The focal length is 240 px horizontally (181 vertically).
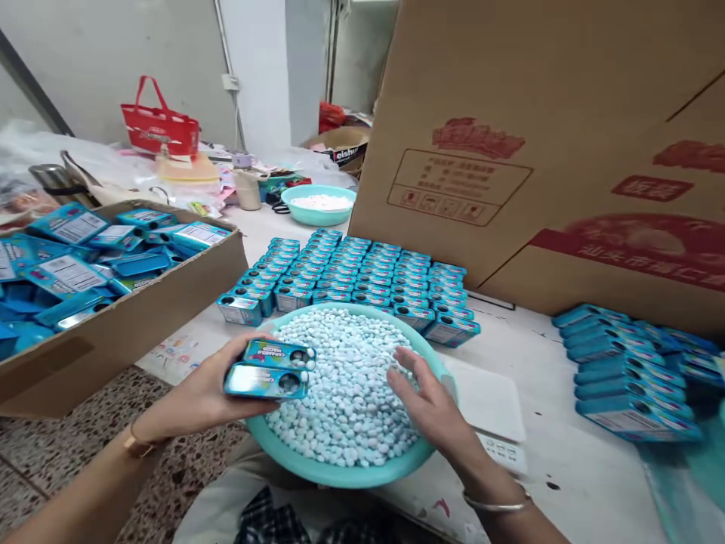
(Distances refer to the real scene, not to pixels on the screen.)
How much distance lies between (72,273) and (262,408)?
0.48 meters

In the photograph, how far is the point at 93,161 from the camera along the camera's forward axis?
63.2 centimetres

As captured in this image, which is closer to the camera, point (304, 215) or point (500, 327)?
point (500, 327)

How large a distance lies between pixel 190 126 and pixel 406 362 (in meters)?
1.30

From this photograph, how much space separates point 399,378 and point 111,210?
2.523ft

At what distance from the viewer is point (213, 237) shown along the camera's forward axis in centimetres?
45.3

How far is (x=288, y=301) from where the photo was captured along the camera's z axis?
493 mm

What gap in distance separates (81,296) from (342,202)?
3.065 feet

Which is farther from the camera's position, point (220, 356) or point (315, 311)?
point (315, 311)

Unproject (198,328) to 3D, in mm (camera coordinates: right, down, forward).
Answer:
(-358, 163, 464)

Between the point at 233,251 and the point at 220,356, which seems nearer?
the point at 220,356

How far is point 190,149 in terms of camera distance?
891 millimetres

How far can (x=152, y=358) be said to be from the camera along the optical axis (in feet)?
1.30

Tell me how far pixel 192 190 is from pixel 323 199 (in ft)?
1.72

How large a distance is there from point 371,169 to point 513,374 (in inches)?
26.04

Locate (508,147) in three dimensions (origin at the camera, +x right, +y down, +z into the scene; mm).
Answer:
(244, -284, 449)

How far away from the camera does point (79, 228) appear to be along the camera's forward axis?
40.2 centimetres

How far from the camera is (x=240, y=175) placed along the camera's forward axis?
786 mm

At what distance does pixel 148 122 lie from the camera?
0.74 meters

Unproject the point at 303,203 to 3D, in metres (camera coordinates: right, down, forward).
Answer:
(-0.257, -0.386, 0.970)

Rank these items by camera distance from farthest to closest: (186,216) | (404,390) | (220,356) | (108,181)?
1. (108,181)
2. (186,216)
3. (404,390)
4. (220,356)

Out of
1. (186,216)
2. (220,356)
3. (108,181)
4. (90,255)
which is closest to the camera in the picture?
(220,356)

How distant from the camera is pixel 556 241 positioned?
1.822ft
